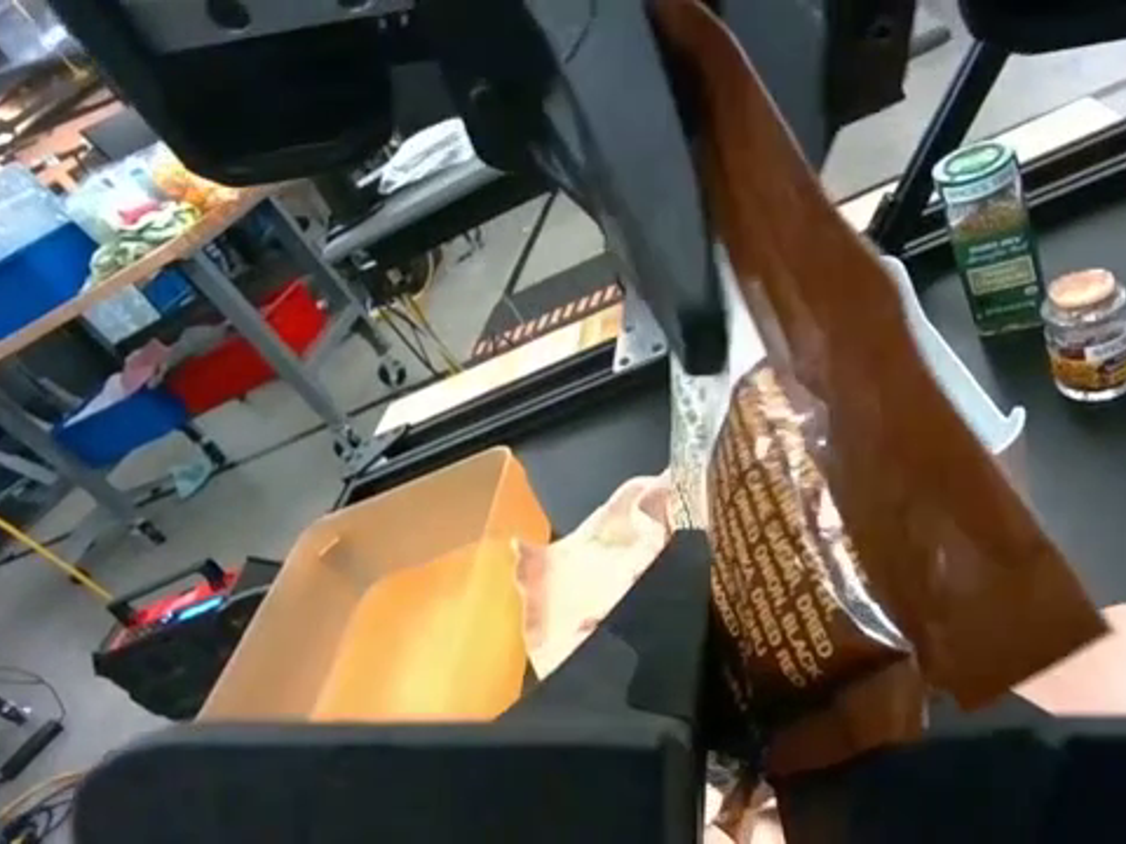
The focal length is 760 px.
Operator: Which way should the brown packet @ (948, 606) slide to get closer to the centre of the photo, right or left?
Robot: Left.
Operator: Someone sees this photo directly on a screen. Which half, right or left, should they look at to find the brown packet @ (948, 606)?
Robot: Right.
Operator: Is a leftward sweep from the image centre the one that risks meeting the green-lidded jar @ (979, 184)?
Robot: No.
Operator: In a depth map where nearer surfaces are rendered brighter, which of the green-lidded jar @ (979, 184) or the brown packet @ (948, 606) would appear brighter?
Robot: The brown packet.
